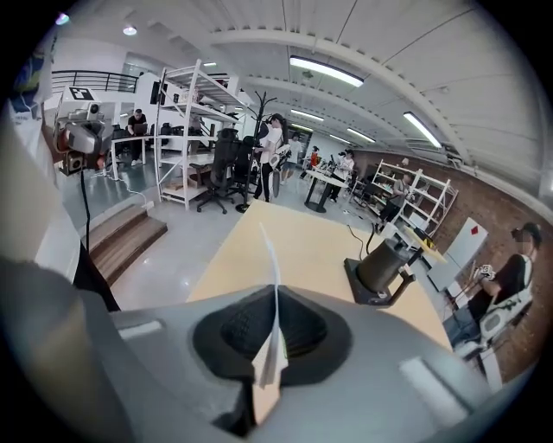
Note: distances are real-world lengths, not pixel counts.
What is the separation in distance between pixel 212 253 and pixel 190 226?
553mm

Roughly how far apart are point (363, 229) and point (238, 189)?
2.92 meters

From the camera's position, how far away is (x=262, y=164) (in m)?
1.90

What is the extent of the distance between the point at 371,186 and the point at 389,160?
158.1 centimetres

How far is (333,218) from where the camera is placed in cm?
280.4

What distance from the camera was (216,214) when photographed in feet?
5.99

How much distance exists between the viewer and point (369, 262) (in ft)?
1.19

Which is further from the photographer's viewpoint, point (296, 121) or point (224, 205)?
point (296, 121)

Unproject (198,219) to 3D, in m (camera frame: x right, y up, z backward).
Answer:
(-1.084, 0.019, -1.617)

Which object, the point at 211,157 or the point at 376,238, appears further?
the point at 211,157

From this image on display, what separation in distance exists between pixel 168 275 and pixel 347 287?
1.33 meters

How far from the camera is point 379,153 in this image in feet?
14.72

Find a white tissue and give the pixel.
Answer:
(270,364)

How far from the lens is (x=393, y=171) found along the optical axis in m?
3.69

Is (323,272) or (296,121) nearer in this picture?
(323,272)

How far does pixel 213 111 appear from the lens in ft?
4.85

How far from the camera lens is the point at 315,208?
292.1cm

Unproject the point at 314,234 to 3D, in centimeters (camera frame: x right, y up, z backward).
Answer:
(17.4, -6.4, -61.0)
